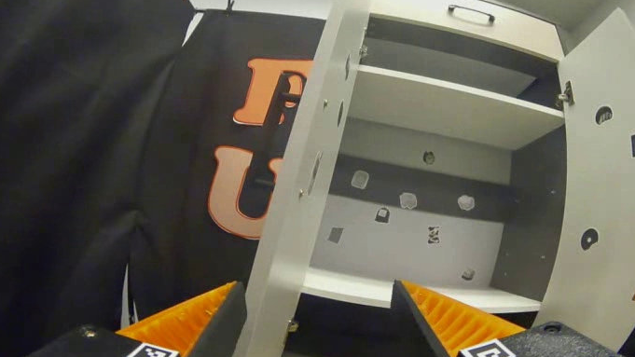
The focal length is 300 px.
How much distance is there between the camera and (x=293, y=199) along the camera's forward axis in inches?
9.65

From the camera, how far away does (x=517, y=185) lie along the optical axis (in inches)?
25.40

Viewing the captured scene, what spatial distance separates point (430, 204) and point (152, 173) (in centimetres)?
81.0

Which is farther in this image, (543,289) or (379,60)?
(379,60)

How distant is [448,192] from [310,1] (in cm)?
152.6

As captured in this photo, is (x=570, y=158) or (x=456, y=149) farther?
(x=456, y=149)

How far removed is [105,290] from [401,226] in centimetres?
82.5

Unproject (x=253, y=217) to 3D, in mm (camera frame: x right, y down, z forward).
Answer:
(-196, 140, 897)

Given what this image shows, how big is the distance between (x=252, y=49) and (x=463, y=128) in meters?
0.745

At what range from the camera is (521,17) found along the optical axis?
50.4cm

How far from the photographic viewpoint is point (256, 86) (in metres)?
0.918

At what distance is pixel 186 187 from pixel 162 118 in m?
0.270

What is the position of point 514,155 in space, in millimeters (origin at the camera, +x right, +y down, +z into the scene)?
(534, -53, 684)

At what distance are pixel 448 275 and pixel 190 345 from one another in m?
0.732

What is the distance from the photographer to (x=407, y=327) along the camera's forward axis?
0.390ft

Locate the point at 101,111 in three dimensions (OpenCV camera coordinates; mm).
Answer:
(-605, -186, 651)

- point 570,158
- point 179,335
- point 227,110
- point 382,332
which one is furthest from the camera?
point 227,110

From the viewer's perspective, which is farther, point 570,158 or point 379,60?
point 379,60

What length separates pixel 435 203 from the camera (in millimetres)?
703

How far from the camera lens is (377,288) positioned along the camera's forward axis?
558 mm

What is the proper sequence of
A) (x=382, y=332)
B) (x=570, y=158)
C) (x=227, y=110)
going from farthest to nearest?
(x=227, y=110) > (x=382, y=332) > (x=570, y=158)

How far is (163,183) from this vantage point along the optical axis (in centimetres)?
84.6

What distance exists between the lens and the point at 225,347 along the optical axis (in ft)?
0.373
